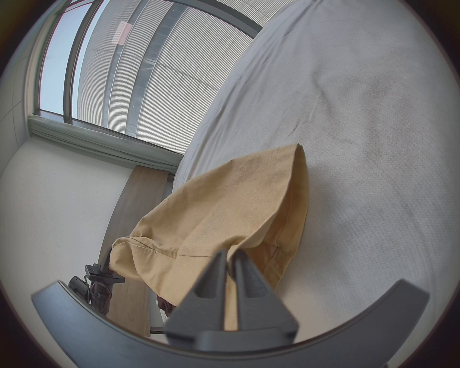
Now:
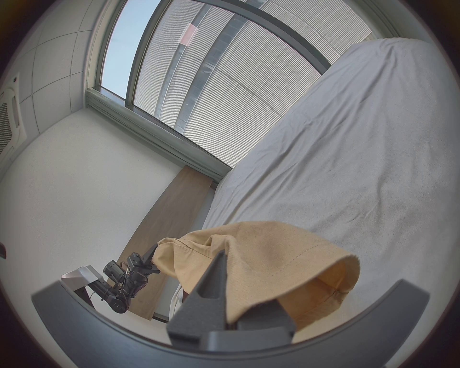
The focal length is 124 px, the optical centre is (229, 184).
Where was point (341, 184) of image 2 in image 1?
[270, 106]
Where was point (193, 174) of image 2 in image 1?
[146, 172]
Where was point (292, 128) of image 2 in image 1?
[226, 91]
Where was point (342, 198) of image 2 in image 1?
[273, 117]
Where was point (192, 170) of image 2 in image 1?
[144, 168]
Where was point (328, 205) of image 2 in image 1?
[260, 133]
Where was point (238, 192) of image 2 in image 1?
[188, 172]
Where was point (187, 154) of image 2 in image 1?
[135, 152]
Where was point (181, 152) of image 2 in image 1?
[127, 152]
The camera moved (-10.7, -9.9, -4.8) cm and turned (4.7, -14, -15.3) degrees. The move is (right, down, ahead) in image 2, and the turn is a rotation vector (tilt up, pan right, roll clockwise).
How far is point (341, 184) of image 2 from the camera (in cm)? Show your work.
In image 1: (270, 106)
Lens distortion: too large to triangulate
Depth: about 23.0 cm
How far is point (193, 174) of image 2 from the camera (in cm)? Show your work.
In image 1: (146, 172)
Lens distortion: too large to triangulate
Depth: about 144.8 cm
